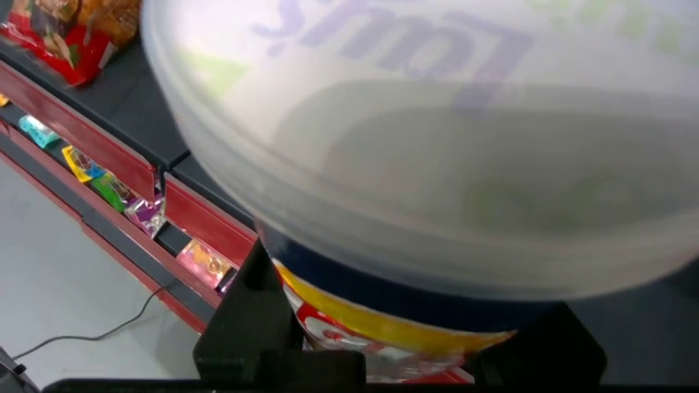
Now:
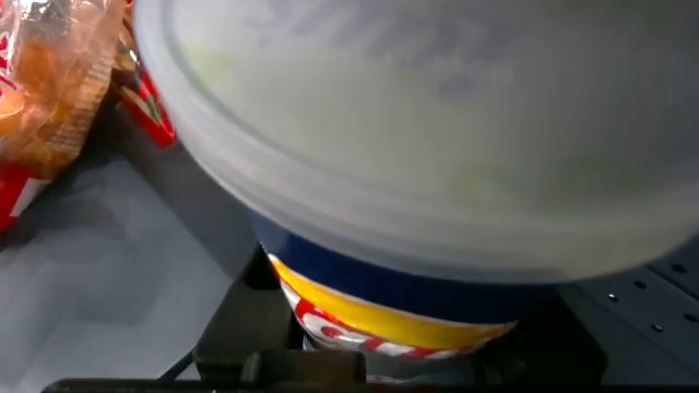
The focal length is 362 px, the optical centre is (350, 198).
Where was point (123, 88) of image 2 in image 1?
out of view
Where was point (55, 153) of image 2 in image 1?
[121, 29]
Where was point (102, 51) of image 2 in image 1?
out of view
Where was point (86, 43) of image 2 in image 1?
out of view
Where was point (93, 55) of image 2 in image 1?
out of view
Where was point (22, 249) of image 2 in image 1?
[118, 83]
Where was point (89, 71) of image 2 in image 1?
out of view
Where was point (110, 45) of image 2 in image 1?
out of view
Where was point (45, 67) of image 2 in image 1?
out of view
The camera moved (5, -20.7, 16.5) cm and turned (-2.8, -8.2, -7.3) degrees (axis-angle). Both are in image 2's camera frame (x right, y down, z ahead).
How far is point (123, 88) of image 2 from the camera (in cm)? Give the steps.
Same point in image 1: out of view, so can't triangulate
Depth by eye ≈ 27.7 cm
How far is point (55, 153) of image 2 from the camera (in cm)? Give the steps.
Same point in image 1: (121, 29)
Lens distortion: small
Corrected for the turn = (121, 29) rotated by (2.8, 8.2, 7.3) degrees = (206, -3)
Disparity in y = -3 - 153 = -156 px
Pixels from centre = -3 - 198 = -201 px
Depth = (focal length * move down - pixels from centre * move ahead) / disparity = (362 * (-20.7) - (-201) * 16.5) / (-156) = (-7493.4 - (-3316.5)) / (-156) = -4176.9 / (-156) = 26.8 cm
